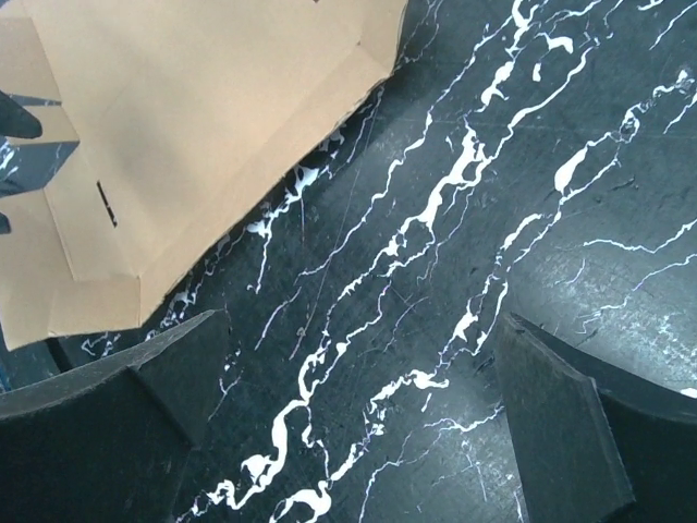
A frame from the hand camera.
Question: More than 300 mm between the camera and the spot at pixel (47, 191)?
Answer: Yes

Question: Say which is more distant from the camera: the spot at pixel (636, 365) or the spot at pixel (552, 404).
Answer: The spot at pixel (636, 365)

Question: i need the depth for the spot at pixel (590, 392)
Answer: 80 mm

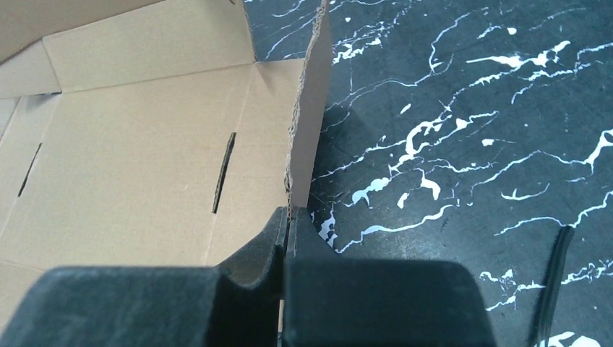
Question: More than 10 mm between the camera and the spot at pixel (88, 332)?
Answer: Yes

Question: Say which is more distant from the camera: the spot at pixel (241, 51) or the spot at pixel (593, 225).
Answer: The spot at pixel (241, 51)

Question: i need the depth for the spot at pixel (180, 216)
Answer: 225 mm

